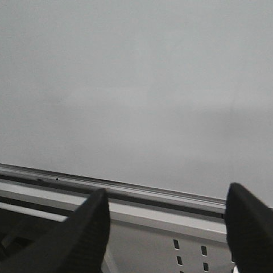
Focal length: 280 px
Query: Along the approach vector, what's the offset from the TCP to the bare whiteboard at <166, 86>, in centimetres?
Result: Approx. 13.9 centimetres.
